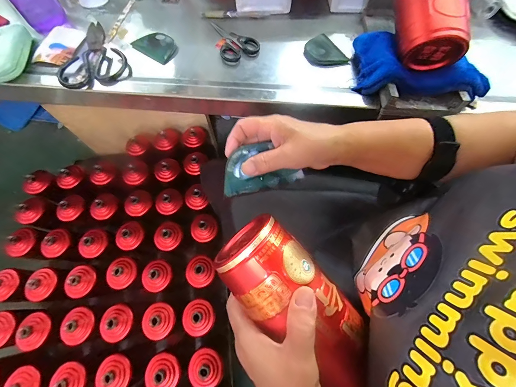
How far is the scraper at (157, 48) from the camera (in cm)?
46.8
